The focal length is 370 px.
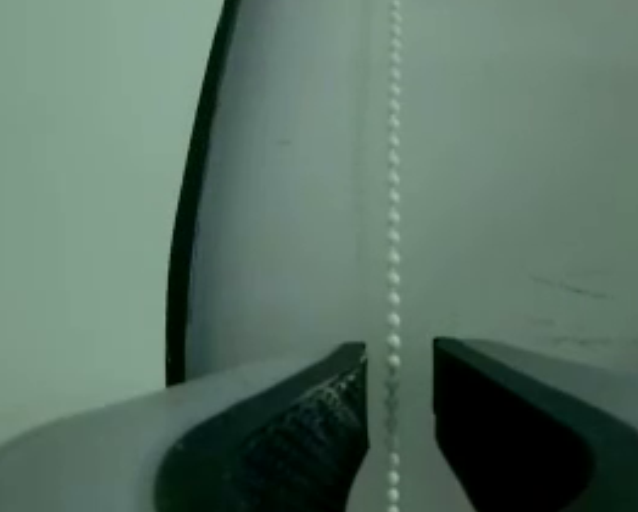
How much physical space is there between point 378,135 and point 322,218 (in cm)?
3.8

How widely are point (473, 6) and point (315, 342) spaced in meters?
0.152

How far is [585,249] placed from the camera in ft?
0.363

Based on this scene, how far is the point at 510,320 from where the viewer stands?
11.9 cm

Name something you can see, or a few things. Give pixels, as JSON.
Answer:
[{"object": "chain", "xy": [395, 113]}]

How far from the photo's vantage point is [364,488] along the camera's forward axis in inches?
5.68

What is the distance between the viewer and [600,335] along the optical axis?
4.28 inches

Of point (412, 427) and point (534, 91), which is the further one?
point (412, 427)

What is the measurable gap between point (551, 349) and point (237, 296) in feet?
0.381

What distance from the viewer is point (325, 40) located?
0.139 meters

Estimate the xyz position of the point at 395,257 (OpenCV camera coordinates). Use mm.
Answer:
(27, 1, 129)

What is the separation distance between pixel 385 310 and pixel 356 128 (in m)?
0.069

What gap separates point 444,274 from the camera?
125 mm

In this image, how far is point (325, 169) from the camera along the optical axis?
0.137 meters

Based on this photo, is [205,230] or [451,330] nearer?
[451,330]

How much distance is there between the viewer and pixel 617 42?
0.104 meters

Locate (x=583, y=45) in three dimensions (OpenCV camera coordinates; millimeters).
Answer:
(108, -83, 109)
